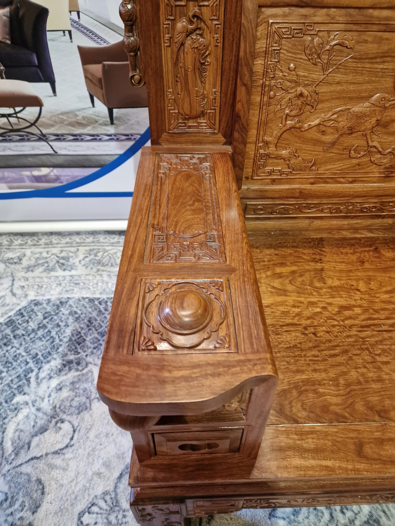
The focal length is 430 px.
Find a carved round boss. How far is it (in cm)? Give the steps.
Pixel: (185, 314)
Edge pixels: (144, 320), (225, 307)
Size in the image = sqrt((225 - 144)**2 + (320 - 307)**2) = 82 px
Physical size ~ 12.5 cm
Depth = focal length * physical size / size in the image = 430 * 12.5 / 82 = 65.5 cm
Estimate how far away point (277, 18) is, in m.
0.875
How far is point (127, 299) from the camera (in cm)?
69.7
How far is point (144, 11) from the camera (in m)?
0.848
